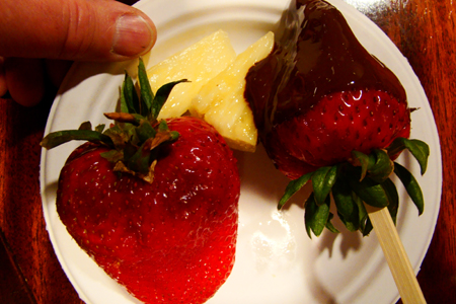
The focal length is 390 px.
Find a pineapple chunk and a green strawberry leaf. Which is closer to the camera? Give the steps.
Pineapple chunk: pixel (232, 99), depth ~ 15.7 cm
Green strawberry leaf: pixel (144, 90), depth ~ 13.3 cm
Compare the depths: 13.3 < 15.7
Answer: green strawberry leaf
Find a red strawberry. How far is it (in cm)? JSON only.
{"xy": [344, 127], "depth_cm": 12.7}
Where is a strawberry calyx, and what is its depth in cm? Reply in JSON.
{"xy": [359, 186], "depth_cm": 12.8}
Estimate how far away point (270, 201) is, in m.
0.181
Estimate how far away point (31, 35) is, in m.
0.139
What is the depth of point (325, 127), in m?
0.129
